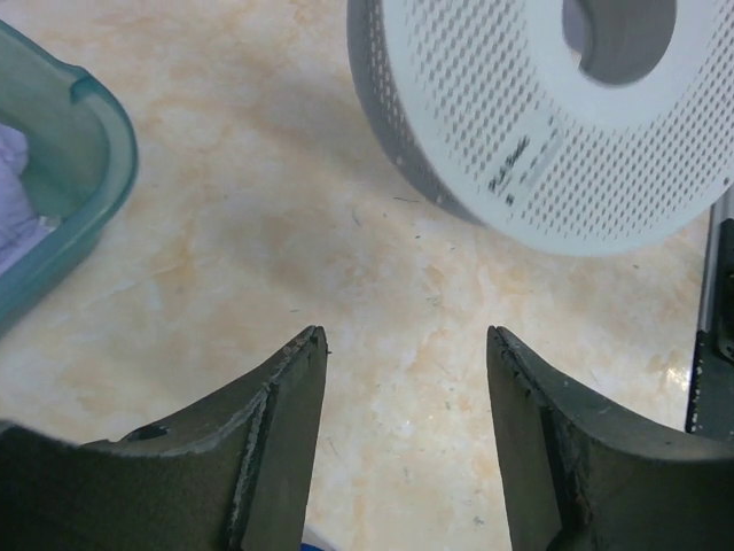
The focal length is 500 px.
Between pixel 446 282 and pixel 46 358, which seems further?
pixel 446 282

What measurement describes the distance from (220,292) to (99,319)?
0.080m

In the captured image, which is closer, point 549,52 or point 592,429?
point 592,429

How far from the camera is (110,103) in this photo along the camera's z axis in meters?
0.324

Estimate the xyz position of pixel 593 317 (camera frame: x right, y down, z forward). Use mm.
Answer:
(220, 41, 463)

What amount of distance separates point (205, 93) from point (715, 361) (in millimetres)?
558

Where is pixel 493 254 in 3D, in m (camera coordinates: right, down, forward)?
(0.120, -0.020, 0.461)

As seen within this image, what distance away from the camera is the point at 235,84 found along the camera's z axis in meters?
0.462

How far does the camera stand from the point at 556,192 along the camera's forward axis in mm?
199

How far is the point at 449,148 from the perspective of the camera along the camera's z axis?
184 mm

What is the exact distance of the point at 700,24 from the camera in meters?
0.194

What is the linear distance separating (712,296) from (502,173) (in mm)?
468

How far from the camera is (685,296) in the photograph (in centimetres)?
51.0

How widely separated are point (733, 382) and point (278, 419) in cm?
54.7

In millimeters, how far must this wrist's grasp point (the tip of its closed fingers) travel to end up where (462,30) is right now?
111

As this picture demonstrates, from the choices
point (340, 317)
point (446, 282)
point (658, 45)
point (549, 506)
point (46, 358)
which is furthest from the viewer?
point (446, 282)

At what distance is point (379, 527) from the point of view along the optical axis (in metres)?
0.336

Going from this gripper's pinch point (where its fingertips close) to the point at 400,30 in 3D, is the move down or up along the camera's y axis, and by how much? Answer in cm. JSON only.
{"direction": "up", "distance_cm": 10.4}

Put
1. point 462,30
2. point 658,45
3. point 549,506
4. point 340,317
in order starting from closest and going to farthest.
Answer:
1. point 549,506
2. point 462,30
3. point 658,45
4. point 340,317

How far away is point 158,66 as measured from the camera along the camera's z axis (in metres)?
0.448

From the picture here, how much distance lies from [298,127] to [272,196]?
3.18 inches

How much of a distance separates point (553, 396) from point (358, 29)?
14.9 centimetres

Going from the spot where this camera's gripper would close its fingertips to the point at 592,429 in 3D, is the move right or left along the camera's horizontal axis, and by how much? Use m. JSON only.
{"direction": "right", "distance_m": 0.023}

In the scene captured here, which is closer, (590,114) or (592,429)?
(592,429)

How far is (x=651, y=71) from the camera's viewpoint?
194 millimetres

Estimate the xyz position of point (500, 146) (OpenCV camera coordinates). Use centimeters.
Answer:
(5.2, -5.0, 18.8)

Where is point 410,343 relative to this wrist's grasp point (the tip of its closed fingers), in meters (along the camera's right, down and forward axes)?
(0.023, 0.036, 0.251)
